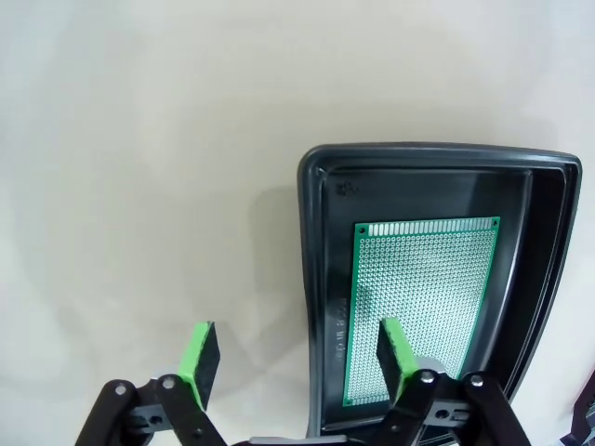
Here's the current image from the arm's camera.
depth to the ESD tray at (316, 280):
118 millimeters
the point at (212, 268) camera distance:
149 millimeters
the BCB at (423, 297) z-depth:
165 millimeters
